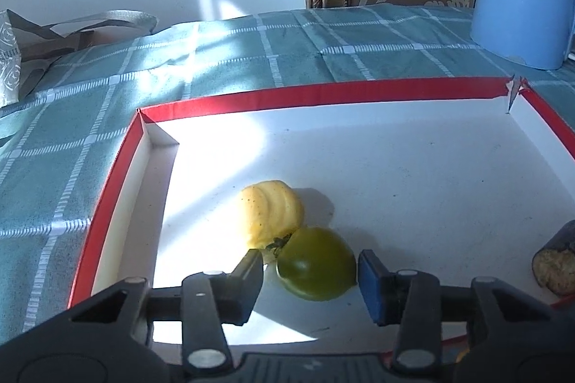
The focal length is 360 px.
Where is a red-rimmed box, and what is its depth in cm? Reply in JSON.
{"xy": [103, 211], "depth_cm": 17.2}
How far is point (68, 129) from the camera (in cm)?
28.5
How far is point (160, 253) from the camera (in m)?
0.184
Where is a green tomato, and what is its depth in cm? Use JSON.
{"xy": [316, 271], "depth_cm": 14.0}
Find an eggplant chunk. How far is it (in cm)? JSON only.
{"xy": [570, 264], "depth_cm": 13.9}
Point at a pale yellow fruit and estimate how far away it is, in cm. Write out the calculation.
Position in the image: (271, 213)
Endpoints: (241, 220), (304, 214)
Span in the image = √((304 - 241)² + (220 - 214)²) = 63 px
Real span ≈ 3.1 cm
Distance from the camera = focal length · real span / span in the image = 360 · 3.1 / 63 = 17.7 cm
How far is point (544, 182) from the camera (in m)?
0.224
